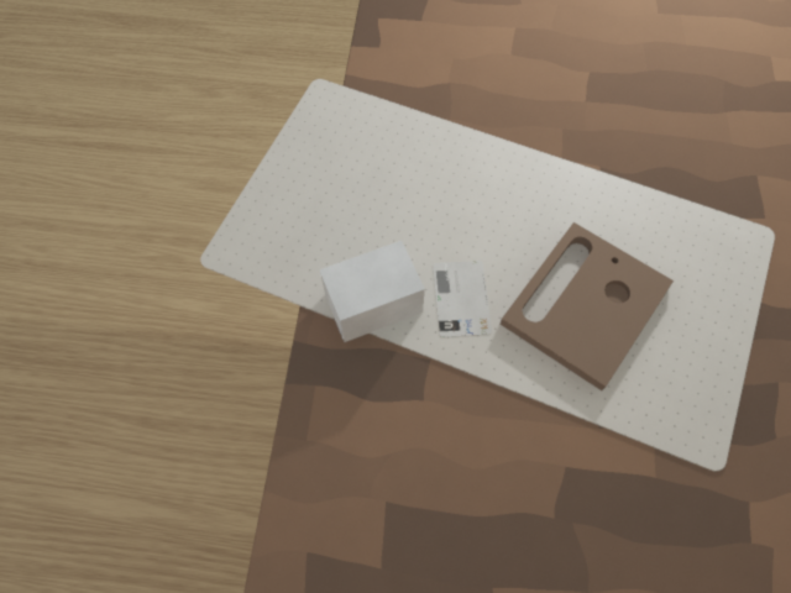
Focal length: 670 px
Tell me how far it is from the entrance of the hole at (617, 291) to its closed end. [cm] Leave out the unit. 0.8
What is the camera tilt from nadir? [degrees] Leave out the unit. 26
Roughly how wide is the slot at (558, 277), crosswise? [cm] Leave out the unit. 2.4
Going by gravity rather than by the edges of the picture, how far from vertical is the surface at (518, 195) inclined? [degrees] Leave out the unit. 90
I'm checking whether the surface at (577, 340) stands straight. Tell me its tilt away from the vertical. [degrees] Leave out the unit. 90
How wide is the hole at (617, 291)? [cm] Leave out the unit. 2.6
